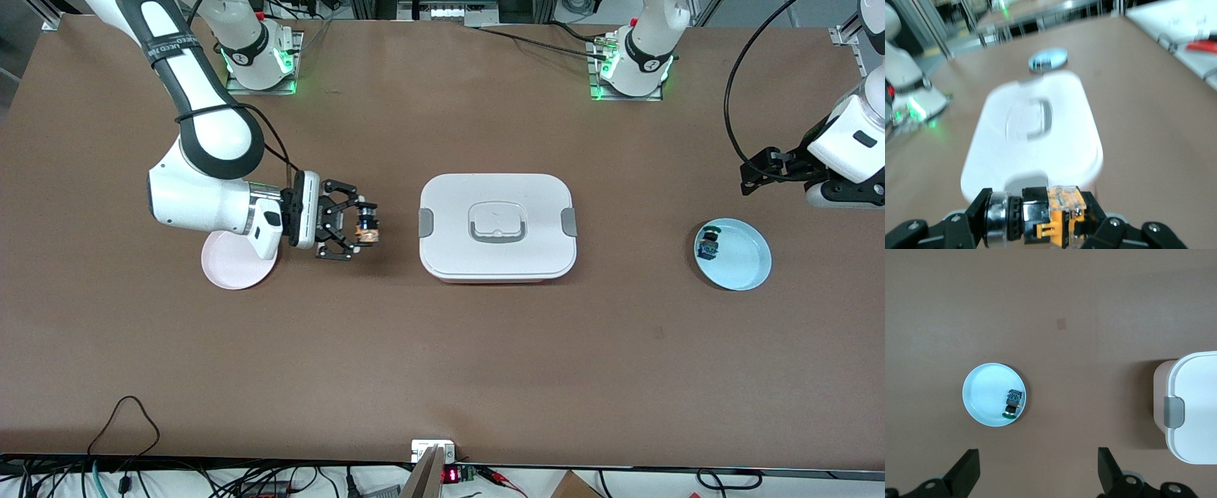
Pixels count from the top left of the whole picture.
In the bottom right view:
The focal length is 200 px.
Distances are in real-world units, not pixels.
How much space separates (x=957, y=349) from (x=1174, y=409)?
0.574 m

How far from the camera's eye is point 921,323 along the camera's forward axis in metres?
0.579

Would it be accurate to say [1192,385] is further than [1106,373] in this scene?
No

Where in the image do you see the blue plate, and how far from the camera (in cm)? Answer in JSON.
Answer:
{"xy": [985, 397], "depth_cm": 58.9}

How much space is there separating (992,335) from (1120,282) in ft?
1.233

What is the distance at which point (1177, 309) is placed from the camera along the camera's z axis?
0.528m

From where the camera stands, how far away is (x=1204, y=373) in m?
0.397

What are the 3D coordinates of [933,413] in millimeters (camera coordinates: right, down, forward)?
(-364, 114, 609)

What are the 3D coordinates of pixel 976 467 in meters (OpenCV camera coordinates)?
(-0.056, 0.067, 0.147)

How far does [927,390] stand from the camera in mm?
602

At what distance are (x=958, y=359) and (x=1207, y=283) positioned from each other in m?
0.704

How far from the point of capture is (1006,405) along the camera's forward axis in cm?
58.7

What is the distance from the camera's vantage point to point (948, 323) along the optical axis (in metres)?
0.573

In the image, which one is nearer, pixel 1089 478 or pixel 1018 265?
pixel 1018 265

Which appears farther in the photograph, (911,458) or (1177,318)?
(911,458)

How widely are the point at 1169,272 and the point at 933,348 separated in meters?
0.681

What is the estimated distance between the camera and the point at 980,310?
0.563 meters

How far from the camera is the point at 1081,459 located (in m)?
0.594
